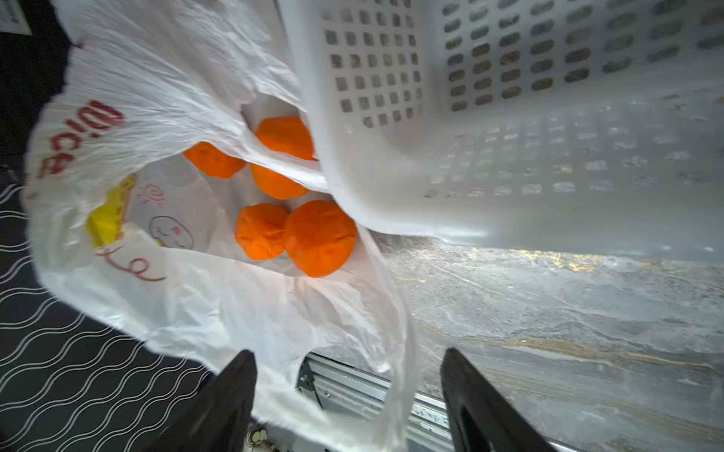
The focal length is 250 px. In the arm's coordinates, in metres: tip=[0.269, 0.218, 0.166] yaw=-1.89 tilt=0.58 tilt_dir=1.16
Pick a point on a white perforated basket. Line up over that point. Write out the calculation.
White perforated basket: at (509, 123)
Where the gripper would land: (454, 219)
Error right in the image ~ 0.024 m
Error up in the image ~ 0.073 m
Image right, in the arm's axes = (cos(yaw), sin(yaw)) = (cos(-1.89), sin(-1.89)) = (-0.314, -0.949)
Image up, in the arm's axes = (-sin(yaw), cos(yaw)) = (0.949, -0.314)
Move = error right * image right + error up * image up = 0.024 * (-0.314, -0.949) + 0.073 * (0.949, -0.314) = (0.062, -0.046) m
Target = tip + move = (0.269, 0.218) + (0.062, -0.046) = (0.331, 0.172) m
Length of the move = sqrt(0.062**2 + (-0.046)**2) = 0.077 m
Lined up already (within 0.02 m)? 0.077 >= 0.02, so no
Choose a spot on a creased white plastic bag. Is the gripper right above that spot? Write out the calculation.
Creased white plastic bag: at (169, 64)
Where the gripper would land: (454, 219)
Error right in the image ~ -0.183 m
Error up in the image ~ 0.106 m
Image right, in the arm's axes = (cos(yaw), sin(yaw)) = (cos(-1.89), sin(-1.89)) = (-0.314, -0.949)
Image up, in the arm's axes = (-sin(yaw), cos(yaw)) = (0.949, -0.314)
Move = error right * image right + error up * image up = -0.183 * (-0.314, -0.949) + 0.106 * (0.949, -0.314) = (0.158, 0.140) m
Target = tip + move = (0.269, 0.218) + (0.158, 0.140) = (0.427, 0.358) m
Length of the move = sqrt(0.158**2 + 0.140**2) = 0.211 m
Lined up (within 0.02 m)? 0.211 >= 0.02, so no
